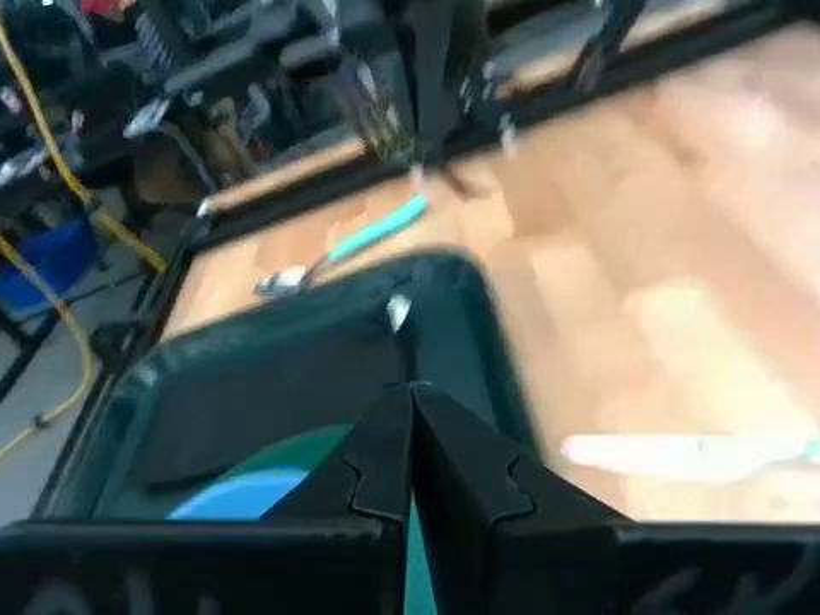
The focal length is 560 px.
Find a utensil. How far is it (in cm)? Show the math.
Position in the image: (718, 460)
Opposite edges: (731, 481), (732, 436)
Size in the image = √((732 - 731)² + (481 - 436)²) = 45 px
True size ≈ 2.3 cm
Depth = focal length × true size / size in the image = 560 × 2.3 / 45 = 28.6 cm
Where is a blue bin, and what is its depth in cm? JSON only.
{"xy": [60, 250], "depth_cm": 308.6}
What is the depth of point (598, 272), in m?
0.403
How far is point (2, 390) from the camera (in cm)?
256.3
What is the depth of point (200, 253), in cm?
70.6
